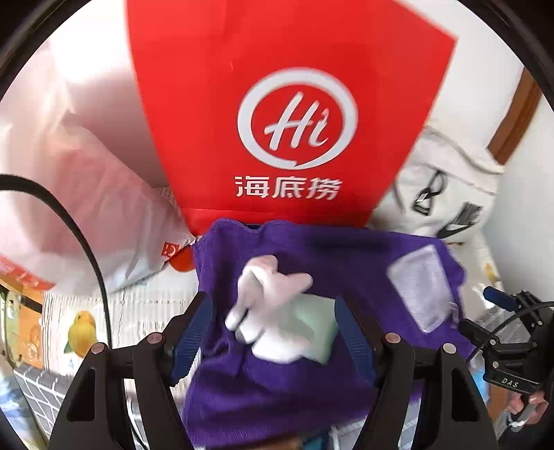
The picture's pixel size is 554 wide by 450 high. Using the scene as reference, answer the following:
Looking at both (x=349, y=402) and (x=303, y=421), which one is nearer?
(x=303, y=421)

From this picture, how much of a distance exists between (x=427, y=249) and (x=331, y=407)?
240 mm

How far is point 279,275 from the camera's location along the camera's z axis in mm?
187

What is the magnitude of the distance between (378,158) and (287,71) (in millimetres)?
107

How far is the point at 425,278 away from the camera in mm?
233

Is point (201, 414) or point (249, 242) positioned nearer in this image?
point (201, 414)

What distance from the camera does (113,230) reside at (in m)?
0.148

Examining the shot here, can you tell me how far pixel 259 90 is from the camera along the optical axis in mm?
108

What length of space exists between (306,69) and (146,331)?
0.273 meters

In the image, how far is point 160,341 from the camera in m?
0.068

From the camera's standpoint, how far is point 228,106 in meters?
0.117

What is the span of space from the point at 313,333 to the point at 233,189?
159mm

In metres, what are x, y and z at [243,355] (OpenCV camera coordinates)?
(-0.028, 0.109, 0.179)

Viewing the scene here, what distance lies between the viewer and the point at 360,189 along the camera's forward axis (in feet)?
0.627

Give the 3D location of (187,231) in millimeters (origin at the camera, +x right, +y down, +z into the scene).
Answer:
(-107, -11, 251)

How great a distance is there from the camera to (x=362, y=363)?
7.0 cm

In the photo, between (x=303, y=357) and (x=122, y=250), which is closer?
(x=122, y=250)

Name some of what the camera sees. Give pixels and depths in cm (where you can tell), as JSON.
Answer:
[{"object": "pale green cuff", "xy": [277, 312], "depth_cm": 16.4}, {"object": "pale pink plastic bag", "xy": [87, 194]}, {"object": "white round logo", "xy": [291, 114], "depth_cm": 12.4}]
